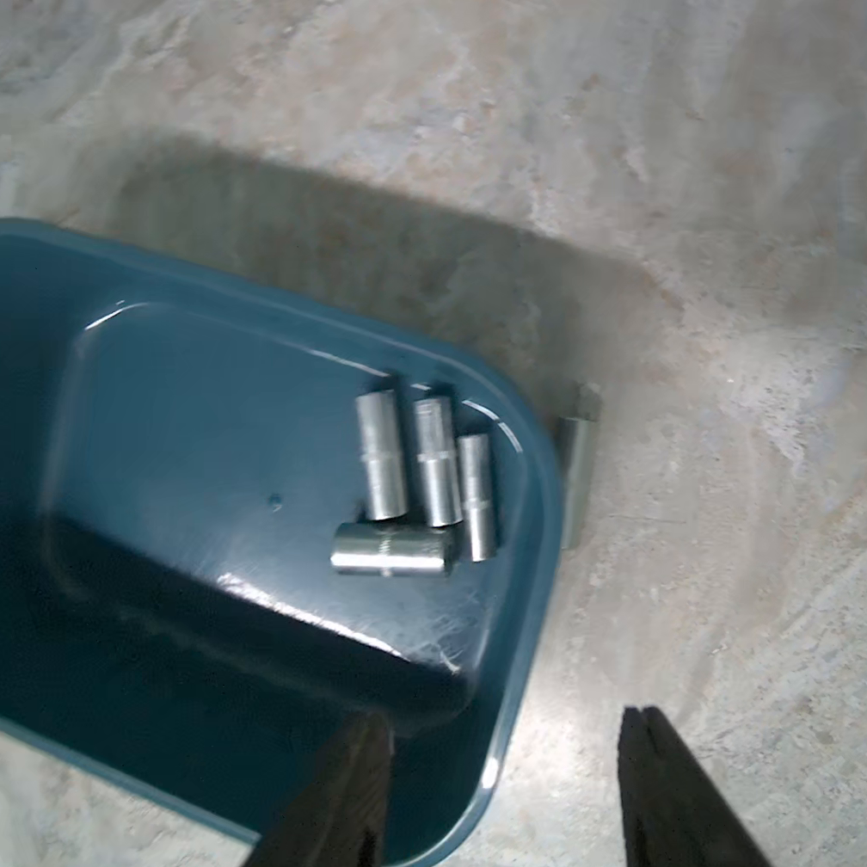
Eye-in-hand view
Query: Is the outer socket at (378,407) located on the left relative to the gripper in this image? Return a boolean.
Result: True
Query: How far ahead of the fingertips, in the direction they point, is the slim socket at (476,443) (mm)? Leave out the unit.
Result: 136
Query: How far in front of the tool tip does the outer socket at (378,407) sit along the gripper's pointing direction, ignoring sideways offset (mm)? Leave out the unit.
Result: 144
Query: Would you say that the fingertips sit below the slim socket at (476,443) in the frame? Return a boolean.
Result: True
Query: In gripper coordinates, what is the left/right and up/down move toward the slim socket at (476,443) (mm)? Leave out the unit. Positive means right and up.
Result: (-6, -25)
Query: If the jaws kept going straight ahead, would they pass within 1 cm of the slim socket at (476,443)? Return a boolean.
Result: False
